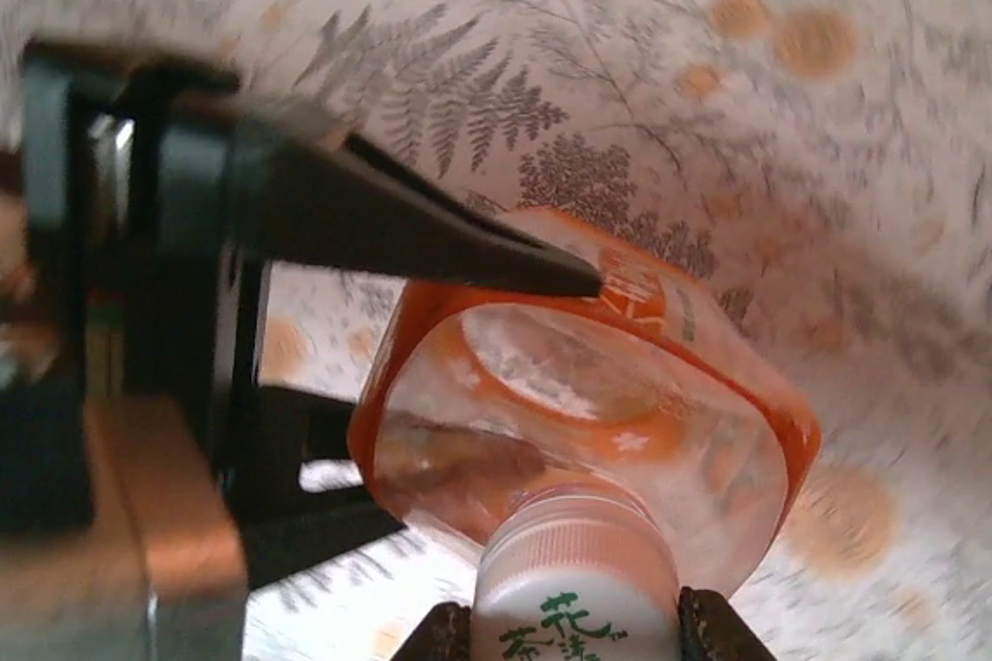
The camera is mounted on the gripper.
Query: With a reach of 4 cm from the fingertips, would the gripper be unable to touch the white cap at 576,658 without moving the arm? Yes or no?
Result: No
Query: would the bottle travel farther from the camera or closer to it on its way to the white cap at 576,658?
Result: Closer
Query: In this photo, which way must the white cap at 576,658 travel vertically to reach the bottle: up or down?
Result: Up
